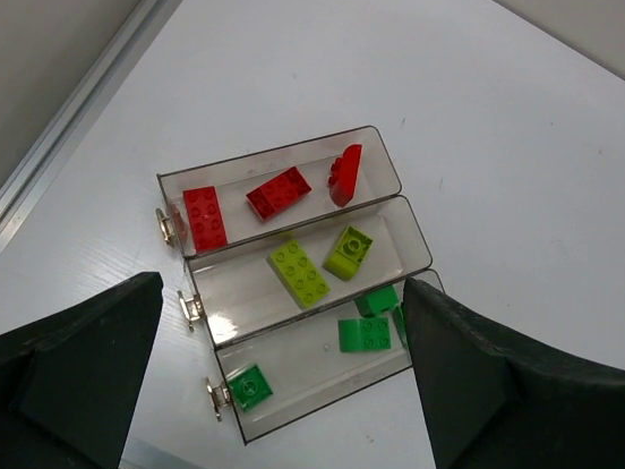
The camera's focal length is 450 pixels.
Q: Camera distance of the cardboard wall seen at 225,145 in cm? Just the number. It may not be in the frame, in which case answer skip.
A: skip
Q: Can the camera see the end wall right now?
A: yes
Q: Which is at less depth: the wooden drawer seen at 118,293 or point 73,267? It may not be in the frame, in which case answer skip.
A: skip
